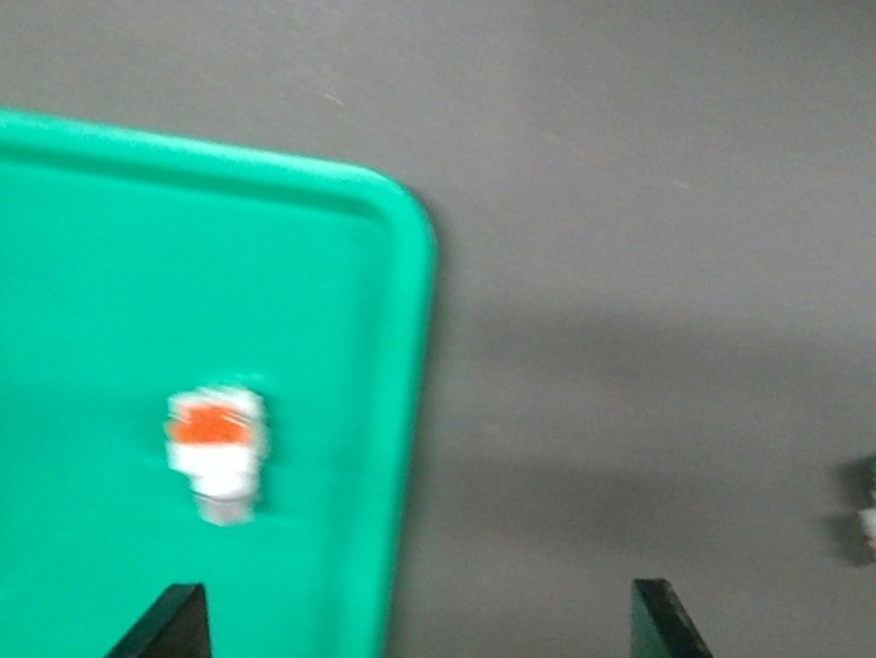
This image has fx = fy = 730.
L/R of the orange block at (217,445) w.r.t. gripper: Left.
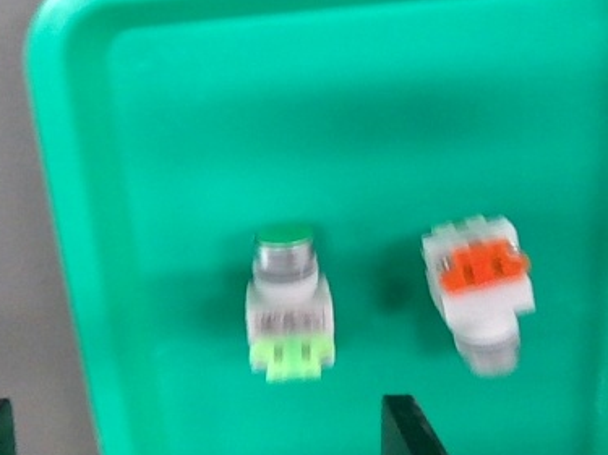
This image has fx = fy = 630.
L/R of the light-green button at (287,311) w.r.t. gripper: Right.
